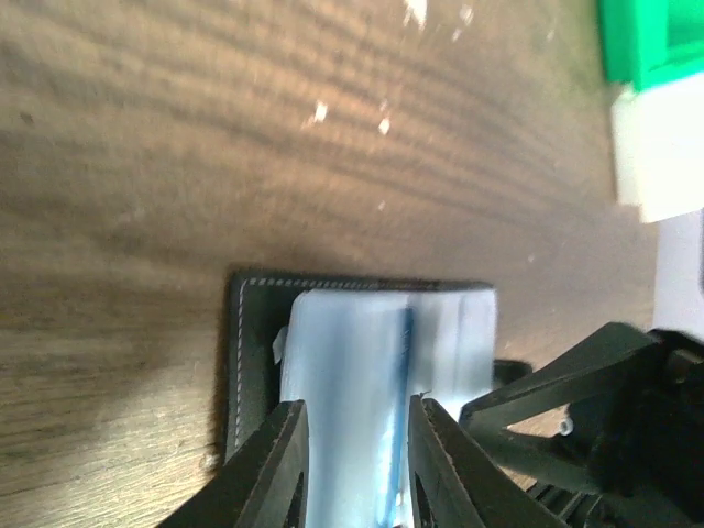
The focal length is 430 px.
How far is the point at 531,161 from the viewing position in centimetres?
27.1

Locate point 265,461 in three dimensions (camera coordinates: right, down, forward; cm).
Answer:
(-1.4, 2.9, 6.5)

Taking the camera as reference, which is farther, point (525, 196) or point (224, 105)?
point (525, 196)

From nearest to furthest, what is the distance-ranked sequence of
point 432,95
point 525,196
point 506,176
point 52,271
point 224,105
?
point 52,271 < point 224,105 < point 432,95 < point 506,176 < point 525,196

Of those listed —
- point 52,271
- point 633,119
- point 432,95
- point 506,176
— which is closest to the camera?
point 52,271

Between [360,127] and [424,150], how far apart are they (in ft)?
0.133

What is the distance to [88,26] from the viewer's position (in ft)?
0.301

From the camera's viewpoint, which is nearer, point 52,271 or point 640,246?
point 52,271

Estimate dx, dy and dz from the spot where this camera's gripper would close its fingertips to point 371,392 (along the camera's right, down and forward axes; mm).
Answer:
(5, 8, 55)

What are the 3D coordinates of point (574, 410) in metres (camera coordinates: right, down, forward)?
(0.084, 0.055, 0.165)

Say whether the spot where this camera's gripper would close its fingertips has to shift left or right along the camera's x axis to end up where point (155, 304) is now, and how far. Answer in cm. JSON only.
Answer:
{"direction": "left", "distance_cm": 5.0}

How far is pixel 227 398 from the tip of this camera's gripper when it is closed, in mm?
44

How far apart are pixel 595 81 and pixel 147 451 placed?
420 millimetres

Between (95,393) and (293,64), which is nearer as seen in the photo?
(95,393)

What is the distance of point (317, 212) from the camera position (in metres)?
0.142

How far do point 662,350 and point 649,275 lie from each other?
52.9 centimetres

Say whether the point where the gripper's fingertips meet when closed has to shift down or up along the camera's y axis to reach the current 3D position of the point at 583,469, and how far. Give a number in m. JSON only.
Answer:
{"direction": "down", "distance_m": 0.040}

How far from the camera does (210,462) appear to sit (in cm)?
11.7

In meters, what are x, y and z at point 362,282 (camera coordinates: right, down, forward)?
(0.002, 0.005, 0.158)

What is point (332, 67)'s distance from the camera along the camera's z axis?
0.144m

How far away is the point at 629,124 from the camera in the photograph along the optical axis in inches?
15.16

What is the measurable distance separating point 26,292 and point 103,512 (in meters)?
0.053

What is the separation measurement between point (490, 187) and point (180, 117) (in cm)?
16.9

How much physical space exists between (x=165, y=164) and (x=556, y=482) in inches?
6.53

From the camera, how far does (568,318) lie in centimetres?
33.7

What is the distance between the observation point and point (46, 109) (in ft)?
0.285

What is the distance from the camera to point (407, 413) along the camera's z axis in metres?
0.163
